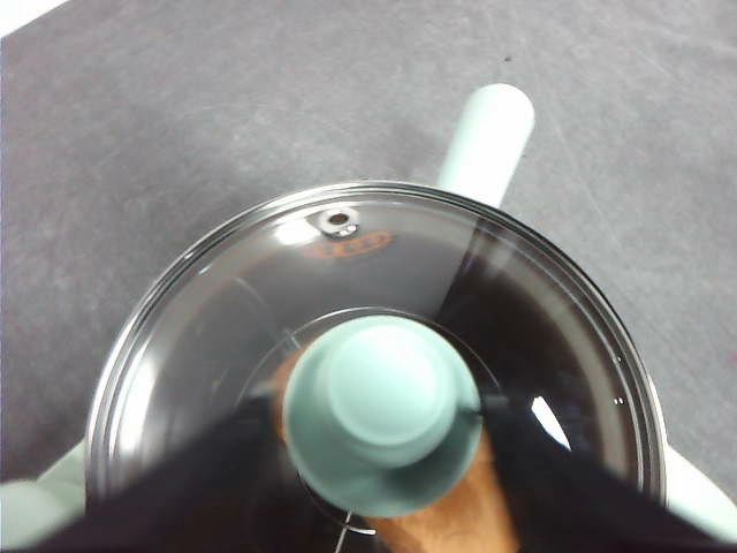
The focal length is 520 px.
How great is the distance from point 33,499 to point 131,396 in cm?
8.4

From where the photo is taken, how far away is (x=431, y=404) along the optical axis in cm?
10.7

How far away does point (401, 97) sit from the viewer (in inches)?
15.04

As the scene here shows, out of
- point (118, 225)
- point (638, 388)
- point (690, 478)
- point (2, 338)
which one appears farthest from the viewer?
point (118, 225)

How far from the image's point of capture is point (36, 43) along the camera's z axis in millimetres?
391

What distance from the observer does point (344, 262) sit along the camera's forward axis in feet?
0.60

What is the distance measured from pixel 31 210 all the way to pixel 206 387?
248mm

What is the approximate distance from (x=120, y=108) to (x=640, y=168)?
36.4 centimetres

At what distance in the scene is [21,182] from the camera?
342mm

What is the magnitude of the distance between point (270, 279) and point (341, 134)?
0.22m

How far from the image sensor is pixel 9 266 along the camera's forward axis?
1.041 feet

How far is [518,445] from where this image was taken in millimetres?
91

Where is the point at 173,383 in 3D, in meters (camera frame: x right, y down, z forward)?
(-0.061, 0.032, 0.157)

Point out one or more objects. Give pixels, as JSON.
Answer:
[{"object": "round clear glass lid", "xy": [381, 346]}]

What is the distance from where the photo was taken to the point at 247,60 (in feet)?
1.28

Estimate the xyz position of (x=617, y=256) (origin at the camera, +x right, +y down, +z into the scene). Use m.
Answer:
(0.154, -0.013, 0.336)

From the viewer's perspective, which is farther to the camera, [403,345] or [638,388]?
[638,388]

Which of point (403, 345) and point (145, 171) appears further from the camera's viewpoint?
point (145, 171)
